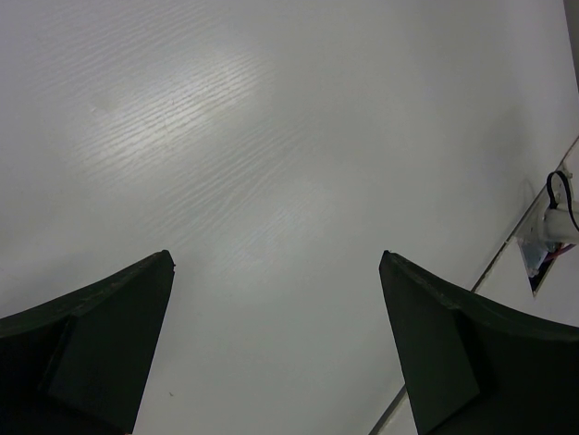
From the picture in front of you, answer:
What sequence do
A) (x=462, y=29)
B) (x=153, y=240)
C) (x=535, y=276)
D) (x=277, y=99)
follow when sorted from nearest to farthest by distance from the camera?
(x=153, y=240) < (x=277, y=99) < (x=462, y=29) < (x=535, y=276)

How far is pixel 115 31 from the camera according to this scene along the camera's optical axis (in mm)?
226

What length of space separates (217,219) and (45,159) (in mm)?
114

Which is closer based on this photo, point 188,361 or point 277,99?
point 188,361

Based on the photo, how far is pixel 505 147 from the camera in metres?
0.505

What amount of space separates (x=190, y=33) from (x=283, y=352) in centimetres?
26.0

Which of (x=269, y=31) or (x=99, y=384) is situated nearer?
(x=99, y=384)

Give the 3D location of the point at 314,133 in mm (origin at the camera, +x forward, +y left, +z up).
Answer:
(318, -22, 73)

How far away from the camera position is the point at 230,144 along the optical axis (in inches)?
10.80

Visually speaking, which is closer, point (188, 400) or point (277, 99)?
point (188, 400)

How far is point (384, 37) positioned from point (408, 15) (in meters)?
0.048

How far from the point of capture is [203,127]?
0.262m

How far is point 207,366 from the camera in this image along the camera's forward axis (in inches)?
10.82

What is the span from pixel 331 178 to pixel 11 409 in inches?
11.35

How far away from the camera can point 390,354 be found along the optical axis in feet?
1.283

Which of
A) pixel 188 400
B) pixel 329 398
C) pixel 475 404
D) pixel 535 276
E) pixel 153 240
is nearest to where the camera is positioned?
pixel 475 404

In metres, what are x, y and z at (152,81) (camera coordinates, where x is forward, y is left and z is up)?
(0.240, 0.092, 0.090)

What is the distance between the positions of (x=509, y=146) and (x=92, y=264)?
1.758ft

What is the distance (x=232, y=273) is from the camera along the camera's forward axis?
0.923 ft

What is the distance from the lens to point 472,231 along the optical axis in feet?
1.534

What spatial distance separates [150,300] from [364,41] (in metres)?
0.317

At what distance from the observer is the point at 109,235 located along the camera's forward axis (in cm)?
23.2

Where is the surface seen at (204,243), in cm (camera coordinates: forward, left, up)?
(26.8, 6.2, -1.9)
